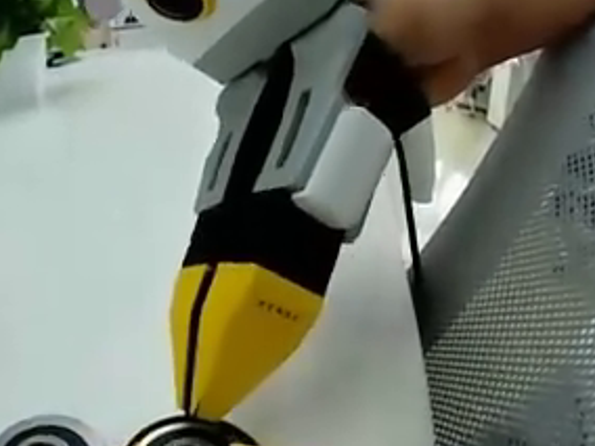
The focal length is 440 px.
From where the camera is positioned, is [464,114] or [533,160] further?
[464,114]

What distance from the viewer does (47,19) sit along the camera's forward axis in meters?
0.613

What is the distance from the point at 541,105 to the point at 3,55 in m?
0.766

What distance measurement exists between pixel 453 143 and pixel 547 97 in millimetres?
3713

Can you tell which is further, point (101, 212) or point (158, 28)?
point (101, 212)

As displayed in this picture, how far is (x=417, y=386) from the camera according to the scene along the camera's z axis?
7.03 inches

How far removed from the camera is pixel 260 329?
11.5 cm

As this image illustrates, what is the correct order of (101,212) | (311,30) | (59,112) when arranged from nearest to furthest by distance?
(311,30) < (101,212) < (59,112)

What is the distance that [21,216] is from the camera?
284 millimetres

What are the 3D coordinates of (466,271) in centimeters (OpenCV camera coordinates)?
(9.5, 2.5, 23.5)

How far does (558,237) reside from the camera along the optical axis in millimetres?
184

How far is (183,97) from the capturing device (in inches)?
27.06

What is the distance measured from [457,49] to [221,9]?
0.336ft

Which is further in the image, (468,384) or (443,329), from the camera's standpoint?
(443,329)

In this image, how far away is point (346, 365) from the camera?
0.188 meters

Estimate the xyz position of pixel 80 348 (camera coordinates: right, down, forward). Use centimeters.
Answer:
(-9.6, 5.7, 17.6)

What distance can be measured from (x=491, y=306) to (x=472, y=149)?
3.660 metres

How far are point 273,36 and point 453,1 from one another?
8.4 cm

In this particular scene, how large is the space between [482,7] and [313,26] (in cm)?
9.1

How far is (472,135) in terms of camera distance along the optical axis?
402.2 centimetres

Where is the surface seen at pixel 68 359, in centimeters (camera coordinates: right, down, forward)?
(-9.9, 6.0, 16.9)

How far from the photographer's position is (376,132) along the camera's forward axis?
0.121 m

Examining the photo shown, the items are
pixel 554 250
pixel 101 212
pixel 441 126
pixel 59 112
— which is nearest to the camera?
pixel 554 250
